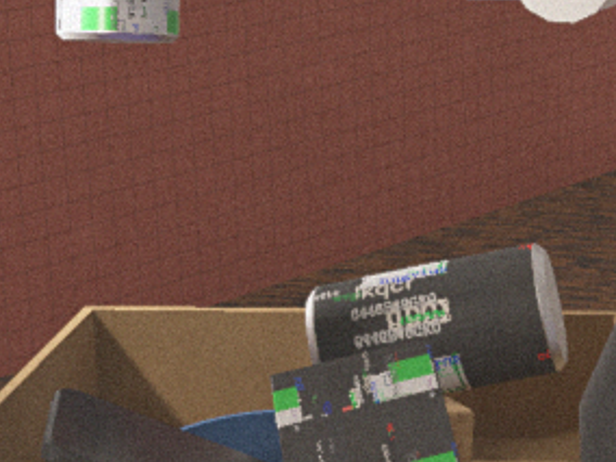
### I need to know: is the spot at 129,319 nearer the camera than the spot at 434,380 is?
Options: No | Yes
No

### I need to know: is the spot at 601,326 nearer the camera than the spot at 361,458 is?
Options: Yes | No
No

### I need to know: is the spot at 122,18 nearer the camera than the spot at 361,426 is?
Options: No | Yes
No

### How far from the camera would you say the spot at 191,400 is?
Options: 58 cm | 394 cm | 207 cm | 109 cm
109 cm

